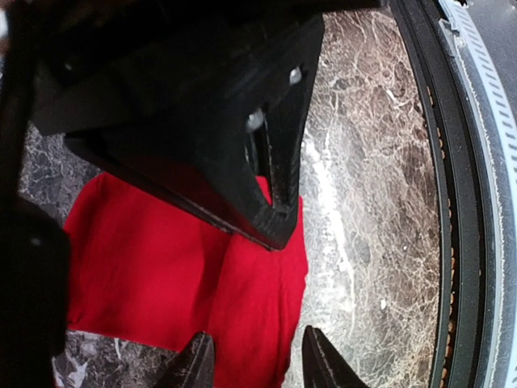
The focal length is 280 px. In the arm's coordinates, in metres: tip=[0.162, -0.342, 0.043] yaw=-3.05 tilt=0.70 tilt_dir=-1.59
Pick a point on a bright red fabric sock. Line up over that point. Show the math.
Bright red fabric sock: at (158, 278)
Spot straight below the gripper: (256, 337)
Offset right in the picture ≈ -0.043 m
Offset up in the picture ≈ 0.022 m
Picture right, in the arm's axes = (cos(yaw), sin(yaw)) = (cos(-3.05), sin(-3.05)) = (-0.996, -0.091)
Picture up, in the arm's axes = (-sin(yaw), cos(yaw)) = (0.091, -0.996)
Move = offset right · picture right + offset up · picture up = -0.043 · (-0.996, -0.091) + 0.022 · (0.091, -0.996) = (0.045, -0.018) m
Goal = tip + move = (0.162, -0.342) + (0.045, -0.018) = (0.207, -0.360) m
Length of the move = √(0.045² + (-0.018)²) = 0.048 m
Lined up to begin with (within 0.02 m)? 0.048 ≥ 0.02, so no
